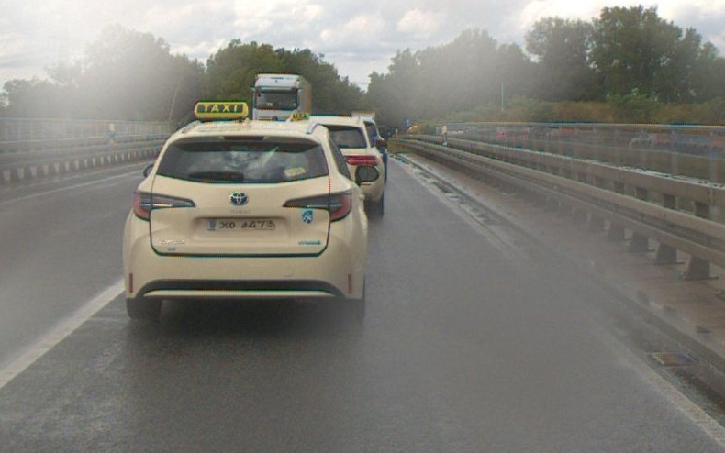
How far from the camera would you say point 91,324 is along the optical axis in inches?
430

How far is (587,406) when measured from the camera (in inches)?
308

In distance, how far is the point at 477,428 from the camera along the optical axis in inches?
287

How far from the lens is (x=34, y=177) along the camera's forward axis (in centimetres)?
3321

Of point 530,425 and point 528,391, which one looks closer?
point 530,425

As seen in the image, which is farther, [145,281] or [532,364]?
[145,281]

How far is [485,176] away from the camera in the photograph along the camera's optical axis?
3311 cm

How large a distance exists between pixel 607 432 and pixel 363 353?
312 centimetres

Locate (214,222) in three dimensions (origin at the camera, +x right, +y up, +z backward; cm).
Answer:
(-100, 3, -1002)

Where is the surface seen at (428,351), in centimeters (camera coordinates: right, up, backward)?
(43, -78, -982)

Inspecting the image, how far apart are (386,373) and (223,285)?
161 cm

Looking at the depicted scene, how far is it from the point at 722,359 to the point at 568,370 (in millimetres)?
997

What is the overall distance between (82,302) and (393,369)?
3978 millimetres

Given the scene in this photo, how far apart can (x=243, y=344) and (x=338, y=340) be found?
0.65 meters

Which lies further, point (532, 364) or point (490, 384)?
point (532, 364)

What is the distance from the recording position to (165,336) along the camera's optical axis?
402 inches

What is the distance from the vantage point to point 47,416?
755cm

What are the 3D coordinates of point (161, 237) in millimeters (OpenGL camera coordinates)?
(-1346, -68, -9974)

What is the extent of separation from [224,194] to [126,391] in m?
2.06

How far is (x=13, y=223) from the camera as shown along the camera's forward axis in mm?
20329

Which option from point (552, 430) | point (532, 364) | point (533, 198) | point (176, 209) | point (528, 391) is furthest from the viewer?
point (533, 198)

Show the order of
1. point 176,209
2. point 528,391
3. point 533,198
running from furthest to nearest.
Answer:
point 533,198 > point 176,209 > point 528,391

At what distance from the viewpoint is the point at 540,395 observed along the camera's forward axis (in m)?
8.17
